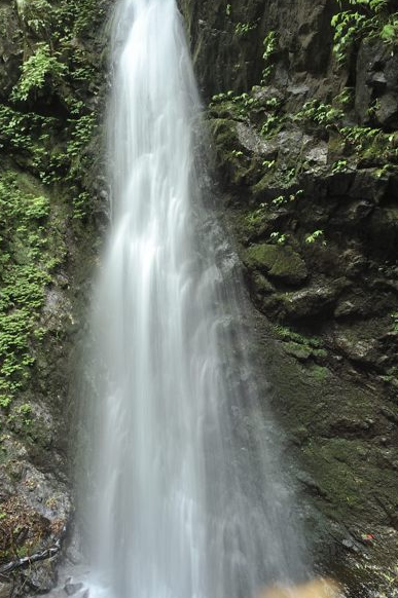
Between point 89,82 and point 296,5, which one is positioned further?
point 89,82

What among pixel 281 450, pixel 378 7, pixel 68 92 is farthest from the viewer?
pixel 68 92

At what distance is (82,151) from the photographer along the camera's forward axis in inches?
317

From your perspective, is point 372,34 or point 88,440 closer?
point 372,34

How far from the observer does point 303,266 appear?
576 cm

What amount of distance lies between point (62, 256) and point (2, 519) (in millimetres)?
4085

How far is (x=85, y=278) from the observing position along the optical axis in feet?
24.5

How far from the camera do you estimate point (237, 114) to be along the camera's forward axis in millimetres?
6420

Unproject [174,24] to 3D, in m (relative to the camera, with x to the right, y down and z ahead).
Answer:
(-0.46, -4.94, 7.90)

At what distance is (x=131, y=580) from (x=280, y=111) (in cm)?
614

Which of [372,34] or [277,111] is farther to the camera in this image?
[277,111]

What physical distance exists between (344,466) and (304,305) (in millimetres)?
1871

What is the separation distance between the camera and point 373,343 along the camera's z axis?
209 inches

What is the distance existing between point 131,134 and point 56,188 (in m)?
1.75

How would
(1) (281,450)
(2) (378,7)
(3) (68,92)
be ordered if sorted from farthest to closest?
(3) (68,92) → (1) (281,450) → (2) (378,7)

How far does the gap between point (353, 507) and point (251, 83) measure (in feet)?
18.1

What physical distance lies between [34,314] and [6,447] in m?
2.01

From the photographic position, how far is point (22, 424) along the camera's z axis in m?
6.17

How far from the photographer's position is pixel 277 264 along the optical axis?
19.5ft

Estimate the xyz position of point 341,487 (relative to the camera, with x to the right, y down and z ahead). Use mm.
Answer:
(1549, 2072, 5247)

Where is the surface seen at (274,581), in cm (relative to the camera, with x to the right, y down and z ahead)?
(76, 295, 494)

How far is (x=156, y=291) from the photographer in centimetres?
682

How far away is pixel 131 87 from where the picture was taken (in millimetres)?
7945
